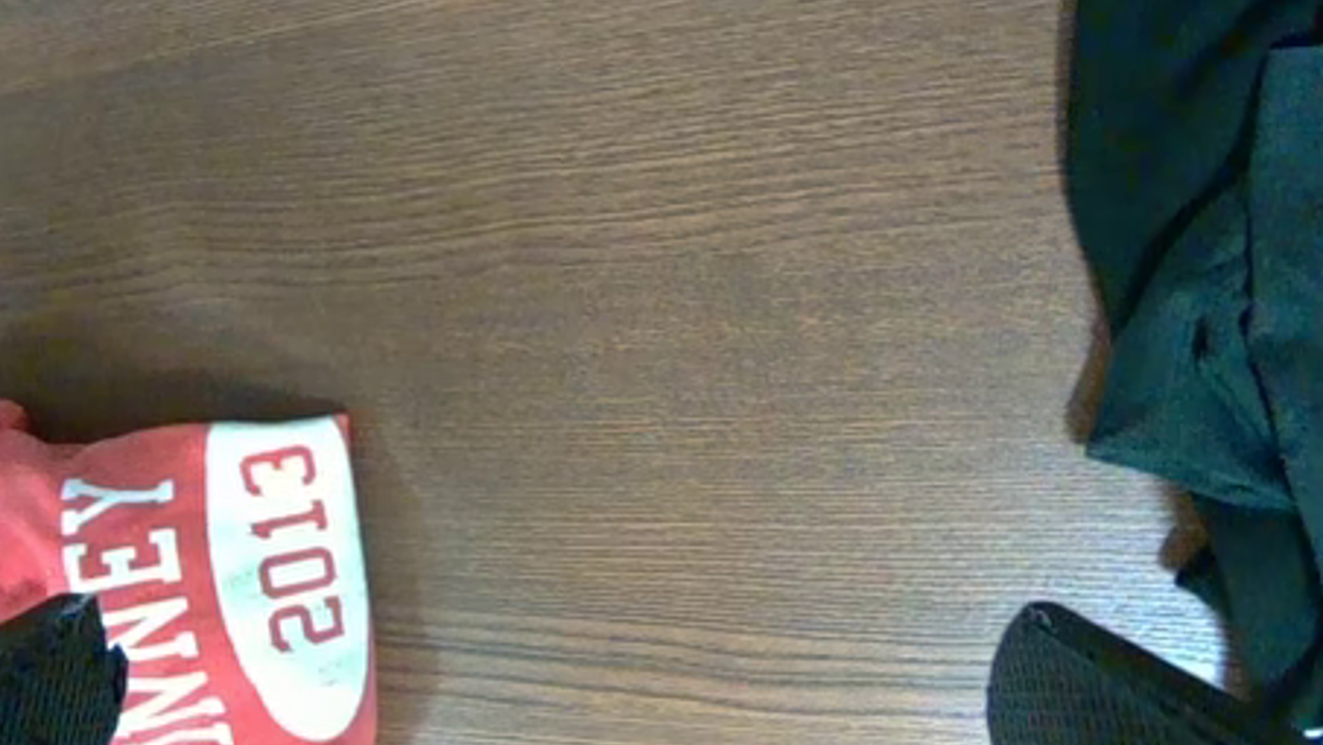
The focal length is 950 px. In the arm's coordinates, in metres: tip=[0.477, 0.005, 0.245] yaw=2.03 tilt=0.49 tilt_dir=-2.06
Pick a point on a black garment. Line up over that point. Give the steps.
Black garment: pixel (1283, 21)
Spot straight below the gripper: (766, 375)
Error right in the picture ≈ 0.148 m
Error up in the picture ≈ 0.111 m
Picture right, in the arm's axes = (cos(yaw), sin(yaw)) = (cos(2.03), sin(2.03)) = (-0.443, 0.896)
Picture up, in the arm's axes = (-sin(yaw), cos(yaw)) = (-0.896, -0.443)
Move = error right × picture right + error up × picture up = 0.148 × (-0.443, 0.896) + 0.111 × (-0.896, -0.443) = (-0.165, 0.083) m
Target = tip + move = (0.477, 0.005) + (-0.165, 0.083) = (0.312, 0.088) m
Distance to move = √((-0.165)² + 0.083²) = 0.185 m
Lined up to begin with (within 0.02 m)? 0.185 ≥ 0.02, so no
